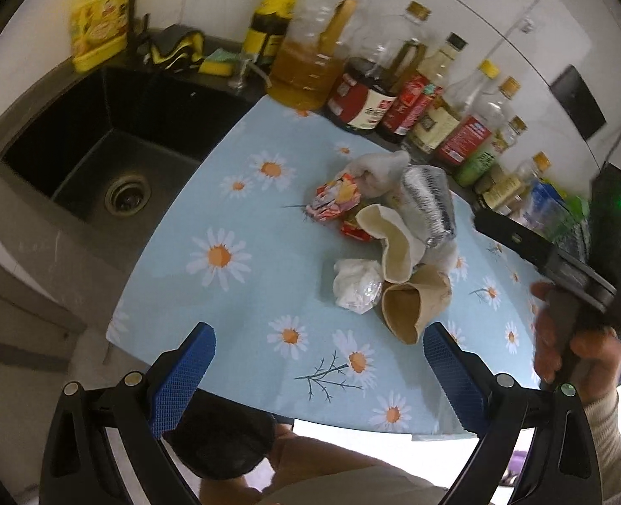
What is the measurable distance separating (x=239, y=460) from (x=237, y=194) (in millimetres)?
556

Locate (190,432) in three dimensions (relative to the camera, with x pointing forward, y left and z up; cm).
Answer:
(45.1, 28.5, -41.6)

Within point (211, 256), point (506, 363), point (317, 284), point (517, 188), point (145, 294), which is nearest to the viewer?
point (145, 294)

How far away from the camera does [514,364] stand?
0.33 meters

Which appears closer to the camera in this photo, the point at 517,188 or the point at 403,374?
the point at 403,374

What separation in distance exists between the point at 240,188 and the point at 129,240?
28.6 cm

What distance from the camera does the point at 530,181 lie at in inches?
13.55

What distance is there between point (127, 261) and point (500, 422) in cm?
28.6

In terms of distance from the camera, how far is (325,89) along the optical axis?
376mm

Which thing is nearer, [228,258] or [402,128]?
[228,258]

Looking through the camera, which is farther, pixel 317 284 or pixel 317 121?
pixel 317 121

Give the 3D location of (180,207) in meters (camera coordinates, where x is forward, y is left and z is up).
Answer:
(0.250, 0.140, 0.048)

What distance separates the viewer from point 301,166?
336 millimetres

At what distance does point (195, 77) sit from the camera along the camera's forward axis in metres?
0.36

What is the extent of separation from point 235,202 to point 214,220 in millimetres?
33

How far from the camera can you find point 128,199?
43.3 cm

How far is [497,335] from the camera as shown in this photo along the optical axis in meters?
0.34

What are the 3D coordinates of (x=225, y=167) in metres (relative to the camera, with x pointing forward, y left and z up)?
(0.293, 0.104, 0.104)

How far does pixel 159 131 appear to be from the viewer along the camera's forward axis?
0.45 meters

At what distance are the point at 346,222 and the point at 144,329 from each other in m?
0.24

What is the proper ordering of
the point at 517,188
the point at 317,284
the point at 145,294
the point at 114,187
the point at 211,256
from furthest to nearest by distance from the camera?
1. the point at 114,187
2. the point at 517,188
3. the point at 317,284
4. the point at 211,256
5. the point at 145,294

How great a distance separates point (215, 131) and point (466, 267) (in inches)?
19.90

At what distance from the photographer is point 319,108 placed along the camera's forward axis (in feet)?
1.35
